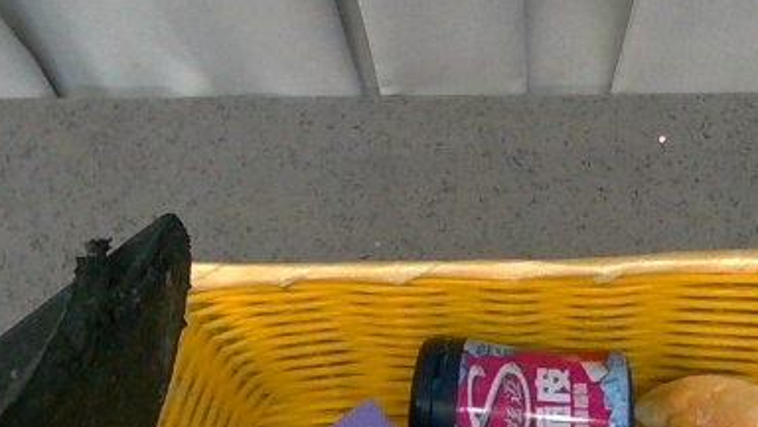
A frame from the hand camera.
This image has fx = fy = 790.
- end effector to the basket at pixel [289, 346] axial: 5.8 in
- the basket at pixel [289, 346] lateral displacement: Left by 2.7 in
- EE vertical move in image to aim at the basket at pixel [289, 346]: Down
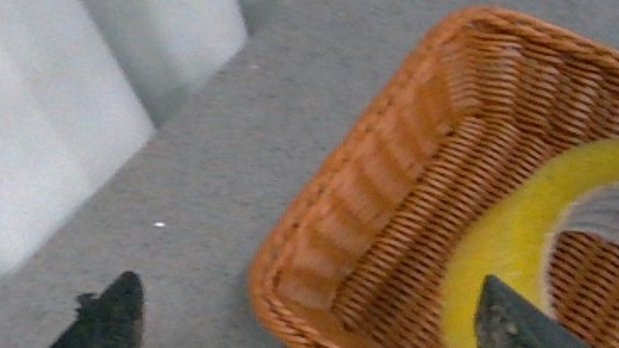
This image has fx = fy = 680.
- end effector to the brown basket at pixel [499, 89] axial: 12.3 in
- the brown basket at pixel [499, 89] lateral displacement: Right by 6.1 in
